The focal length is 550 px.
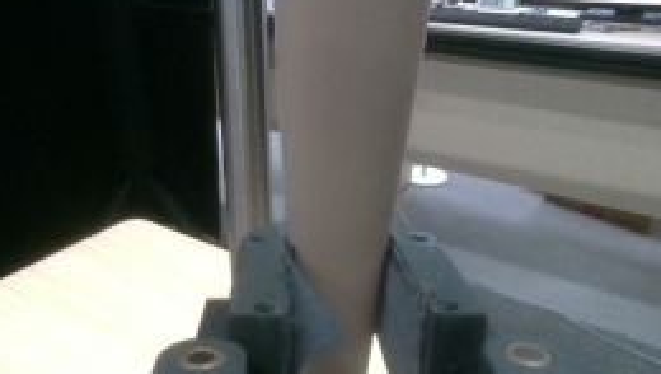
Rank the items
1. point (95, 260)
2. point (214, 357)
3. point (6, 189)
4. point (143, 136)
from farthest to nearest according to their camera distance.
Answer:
1. point (143, 136)
2. point (6, 189)
3. point (95, 260)
4. point (214, 357)

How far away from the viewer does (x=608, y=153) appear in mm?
1559

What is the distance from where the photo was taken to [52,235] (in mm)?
1506

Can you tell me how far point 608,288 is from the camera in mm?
1924

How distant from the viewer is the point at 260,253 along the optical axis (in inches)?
3.62

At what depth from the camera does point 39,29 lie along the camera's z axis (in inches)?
52.44

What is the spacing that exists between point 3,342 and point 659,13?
79.01 inches

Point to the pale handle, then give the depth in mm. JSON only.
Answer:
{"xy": [344, 156], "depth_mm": 81}

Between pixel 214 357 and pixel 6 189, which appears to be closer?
pixel 214 357

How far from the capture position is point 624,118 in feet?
4.924

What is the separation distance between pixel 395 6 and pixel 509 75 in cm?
161.9

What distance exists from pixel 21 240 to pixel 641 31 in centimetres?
181.6

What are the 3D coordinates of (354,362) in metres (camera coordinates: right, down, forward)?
(0.005, 0.035, 0.107)

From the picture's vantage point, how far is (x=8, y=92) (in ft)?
4.257

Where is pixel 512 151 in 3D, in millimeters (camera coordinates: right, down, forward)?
(528, -101, 1683)

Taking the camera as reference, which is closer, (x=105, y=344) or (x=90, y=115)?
(x=105, y=344)

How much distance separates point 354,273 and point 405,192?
2552mm

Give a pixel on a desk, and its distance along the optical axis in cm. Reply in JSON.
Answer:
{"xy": [636, 90], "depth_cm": 145.9}

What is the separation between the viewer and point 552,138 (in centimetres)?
161.3
